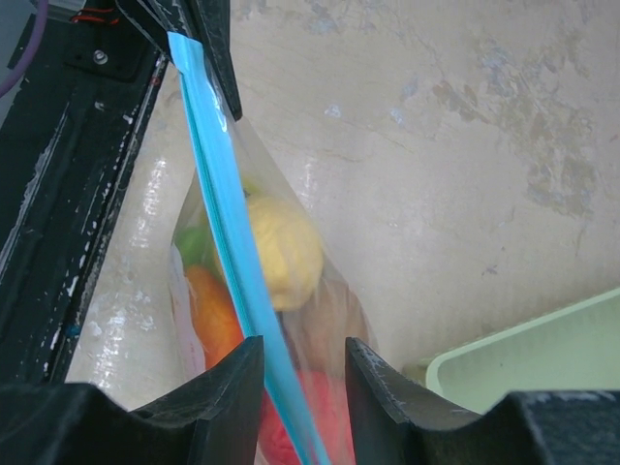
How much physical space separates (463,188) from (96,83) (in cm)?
39.0

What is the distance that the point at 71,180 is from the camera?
1.276 feet

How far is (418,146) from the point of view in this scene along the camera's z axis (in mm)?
454

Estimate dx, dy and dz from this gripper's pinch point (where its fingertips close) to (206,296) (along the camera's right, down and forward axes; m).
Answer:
(-0.059, 0.000, 0.103)

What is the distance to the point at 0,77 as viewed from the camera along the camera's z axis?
1.319 feet

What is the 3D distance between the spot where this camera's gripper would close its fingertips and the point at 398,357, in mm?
271

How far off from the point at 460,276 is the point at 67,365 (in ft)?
1.21

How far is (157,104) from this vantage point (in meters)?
0.43

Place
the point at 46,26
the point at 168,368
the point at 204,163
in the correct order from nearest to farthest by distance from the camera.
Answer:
1. the point at 204,163
2. the point at 168,368
3. the point at 46,26

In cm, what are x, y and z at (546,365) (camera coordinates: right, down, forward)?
(23.2, 13.0, 40.6)

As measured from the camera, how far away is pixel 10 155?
1.257 ft

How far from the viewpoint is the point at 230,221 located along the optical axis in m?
0.15

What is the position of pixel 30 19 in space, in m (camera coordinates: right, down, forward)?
(-0.282, -0.214, 0.422)

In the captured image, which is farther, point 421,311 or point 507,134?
point 507,134

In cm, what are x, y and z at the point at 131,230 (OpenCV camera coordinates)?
(-16.6, -0.2, 38.9)

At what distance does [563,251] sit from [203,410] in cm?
46.8

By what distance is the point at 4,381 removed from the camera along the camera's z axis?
1.108 feet

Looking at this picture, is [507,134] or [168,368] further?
[507,134]

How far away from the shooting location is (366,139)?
44.8 centimetres

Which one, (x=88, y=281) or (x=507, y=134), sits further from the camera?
(x=507, y=134)

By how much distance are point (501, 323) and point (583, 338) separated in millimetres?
89

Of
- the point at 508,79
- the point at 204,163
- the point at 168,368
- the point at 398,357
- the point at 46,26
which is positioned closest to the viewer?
the point at 204,163

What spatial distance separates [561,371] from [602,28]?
17.30 inches

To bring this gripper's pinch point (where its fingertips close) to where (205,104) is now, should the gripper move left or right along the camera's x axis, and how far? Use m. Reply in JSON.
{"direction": "left", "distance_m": 0.037}

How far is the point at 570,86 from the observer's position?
0.51m

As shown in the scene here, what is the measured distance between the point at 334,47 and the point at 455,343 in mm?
341

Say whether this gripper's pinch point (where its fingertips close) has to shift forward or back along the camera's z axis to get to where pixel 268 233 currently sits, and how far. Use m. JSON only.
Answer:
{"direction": "forward", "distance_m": 0.112}
